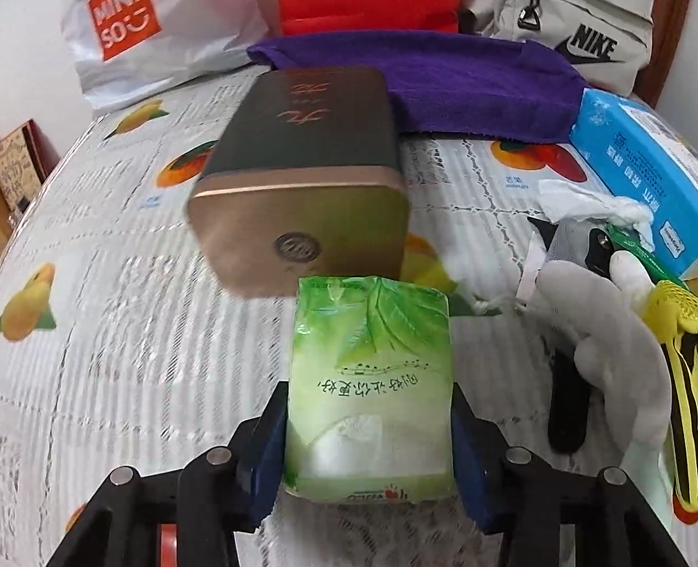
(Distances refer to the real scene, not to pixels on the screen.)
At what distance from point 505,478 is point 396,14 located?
0.460m

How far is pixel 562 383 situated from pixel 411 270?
0.288ft

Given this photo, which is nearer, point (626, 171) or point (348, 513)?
point (348, 513)

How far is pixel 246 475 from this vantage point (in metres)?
0.069

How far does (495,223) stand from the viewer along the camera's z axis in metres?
0.179

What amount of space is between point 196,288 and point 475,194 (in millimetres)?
167

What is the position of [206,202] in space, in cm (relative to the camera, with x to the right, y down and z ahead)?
(-4.9, -2.8, 10.9)

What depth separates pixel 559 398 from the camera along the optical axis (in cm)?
11.7

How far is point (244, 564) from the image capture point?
88 mm

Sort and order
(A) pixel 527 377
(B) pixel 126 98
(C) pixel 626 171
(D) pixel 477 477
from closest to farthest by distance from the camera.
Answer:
(D) pixel 477 477, (A) pixel 527 377, (C) pixel 626 171, (B) pixel 126 98

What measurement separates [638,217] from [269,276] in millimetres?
225

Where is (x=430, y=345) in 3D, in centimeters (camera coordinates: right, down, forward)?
(2.6, 2.0, 10.8)

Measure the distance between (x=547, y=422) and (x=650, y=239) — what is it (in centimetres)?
15.2

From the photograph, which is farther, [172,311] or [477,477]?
[172,311]

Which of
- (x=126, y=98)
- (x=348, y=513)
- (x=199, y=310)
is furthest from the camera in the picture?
(x=126, y=98)

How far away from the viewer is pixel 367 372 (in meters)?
0.102

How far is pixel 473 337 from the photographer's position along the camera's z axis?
5.44 inches

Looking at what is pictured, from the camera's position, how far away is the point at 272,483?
0.080 metres

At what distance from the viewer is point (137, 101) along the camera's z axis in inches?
12.80

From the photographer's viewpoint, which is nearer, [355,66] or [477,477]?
[477,477]

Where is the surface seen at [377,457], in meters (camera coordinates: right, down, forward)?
(0.008, 0.050, 0.089)

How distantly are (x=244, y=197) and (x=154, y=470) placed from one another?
0.112 meters

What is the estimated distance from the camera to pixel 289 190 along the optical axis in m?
0.107
